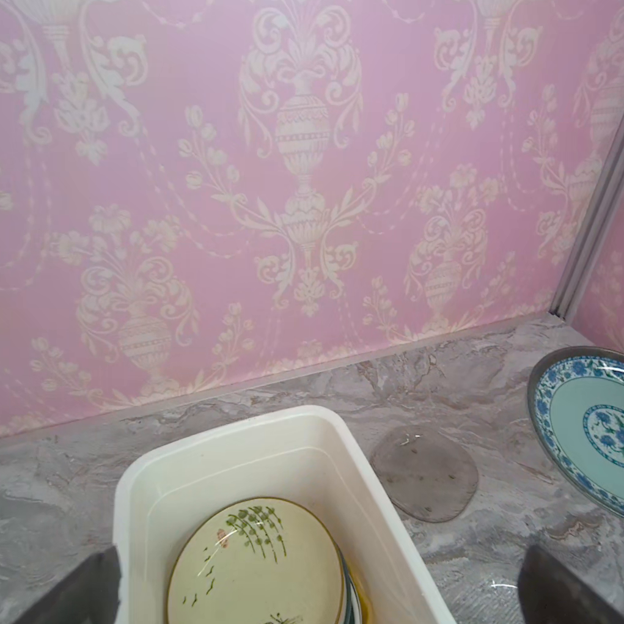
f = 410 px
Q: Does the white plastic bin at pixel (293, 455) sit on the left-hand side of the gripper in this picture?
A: Yes
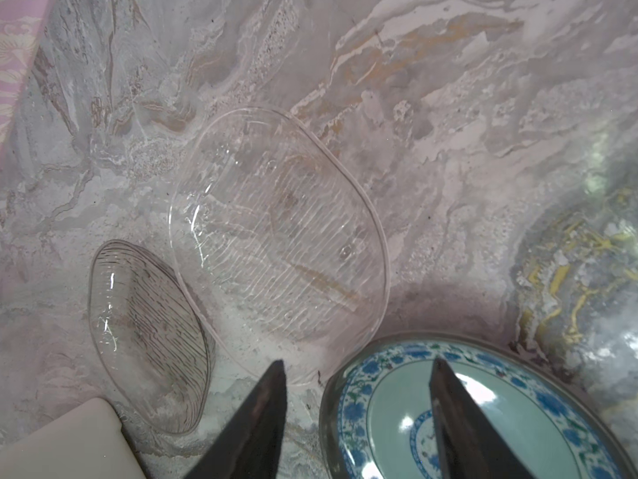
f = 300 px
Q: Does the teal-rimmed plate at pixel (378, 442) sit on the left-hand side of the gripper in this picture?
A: No
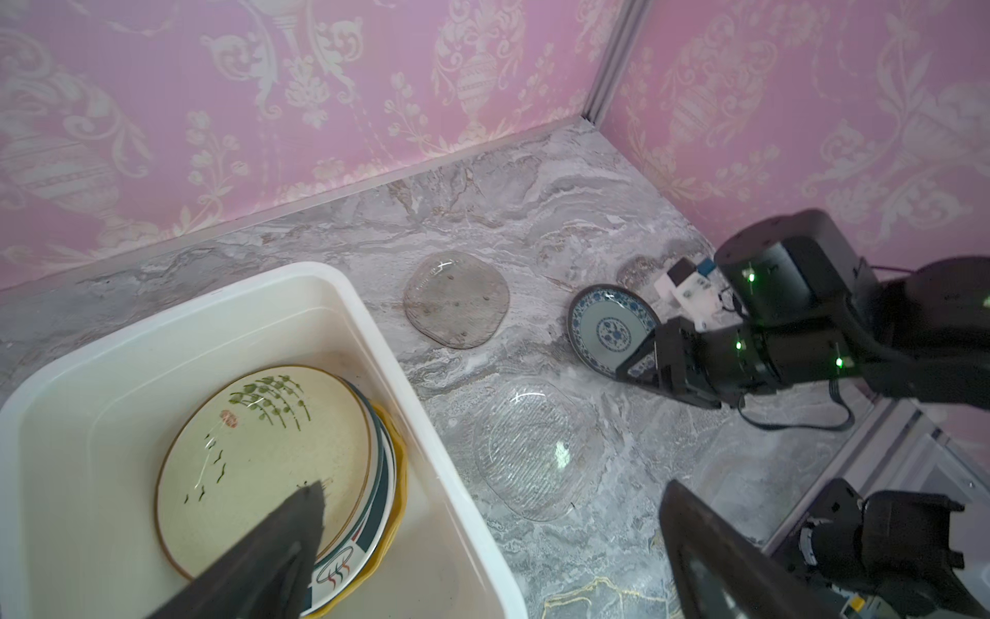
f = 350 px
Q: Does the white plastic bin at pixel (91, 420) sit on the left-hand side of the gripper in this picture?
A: Yes
